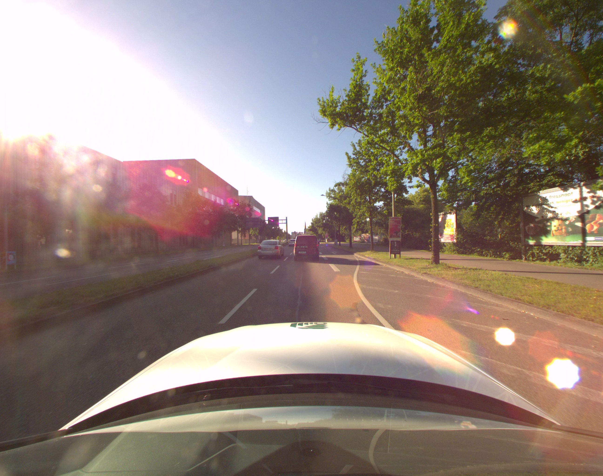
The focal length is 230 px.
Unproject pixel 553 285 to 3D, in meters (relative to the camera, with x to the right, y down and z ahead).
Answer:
(6.62, 1.31, 6.04)

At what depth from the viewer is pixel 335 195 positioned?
100ft

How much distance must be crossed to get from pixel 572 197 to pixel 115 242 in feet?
147

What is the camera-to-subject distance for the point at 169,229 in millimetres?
44518

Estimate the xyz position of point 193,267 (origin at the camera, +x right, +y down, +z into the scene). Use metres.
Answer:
(-5.12, 1.40, 10.27)

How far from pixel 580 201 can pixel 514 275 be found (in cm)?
671

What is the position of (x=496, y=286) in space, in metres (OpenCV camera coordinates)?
(5.14, 1.33, 6.09)

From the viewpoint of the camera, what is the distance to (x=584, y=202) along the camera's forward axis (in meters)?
10.2

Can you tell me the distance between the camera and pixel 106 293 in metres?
5.60

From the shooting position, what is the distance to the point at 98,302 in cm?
505

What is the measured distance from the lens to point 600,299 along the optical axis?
4770mm

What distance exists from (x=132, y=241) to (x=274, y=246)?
3094 centimetres

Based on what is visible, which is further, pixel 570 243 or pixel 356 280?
pixel 570 243

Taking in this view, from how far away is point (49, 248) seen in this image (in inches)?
928

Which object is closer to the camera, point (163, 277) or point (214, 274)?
point (163, 277)

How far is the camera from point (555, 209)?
1134cm

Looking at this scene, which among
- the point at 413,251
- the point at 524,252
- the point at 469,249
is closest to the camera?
the point at 524,252

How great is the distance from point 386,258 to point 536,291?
31.2 ft

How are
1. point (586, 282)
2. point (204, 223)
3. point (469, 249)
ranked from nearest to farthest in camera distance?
point (586, 282), point (469, 249), point (204, 223)

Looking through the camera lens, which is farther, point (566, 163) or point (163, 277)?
point (566, 163)

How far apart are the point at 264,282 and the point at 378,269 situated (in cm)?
576

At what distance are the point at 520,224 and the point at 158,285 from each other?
18.6 m

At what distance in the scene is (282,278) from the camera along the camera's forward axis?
874 centimetres
